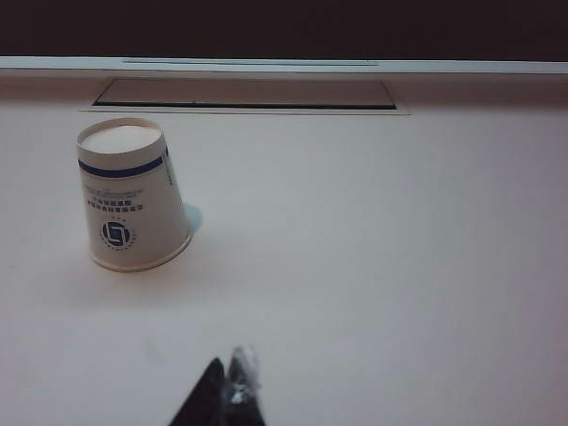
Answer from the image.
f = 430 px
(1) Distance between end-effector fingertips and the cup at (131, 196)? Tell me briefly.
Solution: That's about 7.9 inches.
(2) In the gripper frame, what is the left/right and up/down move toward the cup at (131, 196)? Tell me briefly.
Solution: Go 3.2 inches left and 2.5 inches down.
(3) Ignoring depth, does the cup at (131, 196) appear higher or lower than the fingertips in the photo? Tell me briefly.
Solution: The cup at (131, 196) is higher in the photo.
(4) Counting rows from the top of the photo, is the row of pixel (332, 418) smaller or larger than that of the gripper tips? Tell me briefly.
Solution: The row number is larger for pixel (332, 418).
